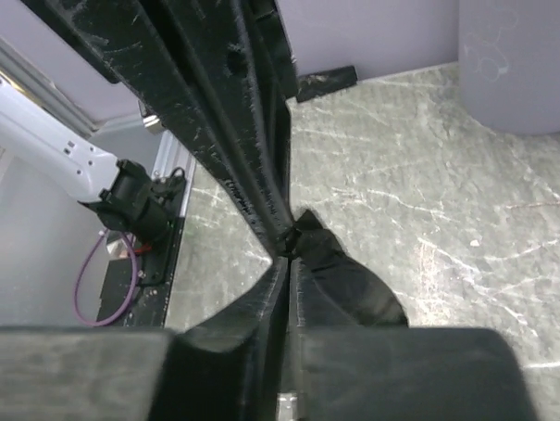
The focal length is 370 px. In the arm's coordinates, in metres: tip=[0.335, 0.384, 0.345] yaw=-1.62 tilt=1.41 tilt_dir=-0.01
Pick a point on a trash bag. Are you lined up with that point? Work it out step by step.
Trash bag: pixel (356, 286)
Going straight down, the gripper lands at: (369, 375)
Gap right in the image ≈ 0.024 m (as if seen from straight overhead; perspective puts the point's pixel left of the landing spot)
Gap up in the image ≈ -0.005 m (as if seen from straight overhead; perspective puts the point's pixel above the landing spot)
Image right, in the arm's axes = (cos(yaw), sin(yaw)) = (cos(-1.62), sin(-1.62)) = (-0.049, -0.999)
Image up, in the arm's axes = (-sin(yaw), cos(yaw)) = (0.999, -0.049)
Move = gap right × image right + gap up × image up = 0.024 × (-0.049, -0.999) + (-0.005) × (0.999, -0.049) = (-0.006, -0.024) m
New position = tip + move = (0.335, 0.384) + (-0.006, -0.024) = (0.329, 0.360) m
Distance to move = √((-0.006)² + (-0.024)²) = 0.025 m
Lined up (within 0.02 m)? 0.025 ≥ 0.02, so no
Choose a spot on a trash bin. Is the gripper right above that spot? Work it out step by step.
Trash bin: pixel (528, 65)
Going straight down, the gripper lands at: (369, 375)
Gap right in the image ≈ 0.219 m
Gap up in the image ≈ 0.302 m
Image right, in the arm's axes = (cos(yaw), sin(yaw)) = (cos(-1.62), sin(-1.62)) = (-0.049, -0.999)
Image up, in the arm's axes = (-sin(yaw), cos(yaw)) = (0.999, -0.049)
Move = gap right × image right + gap up × image up = 0.219 × (-0.049, -0.999) + 0.302 × (0.999, -0.049) = (0.291, -0.234) m
New position = tip + move = (0.335, 0.384) + (0.291, -0.234) = (0.626, 0.150) m
Distance to move = √(0.291² + (-0.234)²) = 0.373 m
Lined up (within 0.02 m)? 0.373 ≥ 0.02, so no
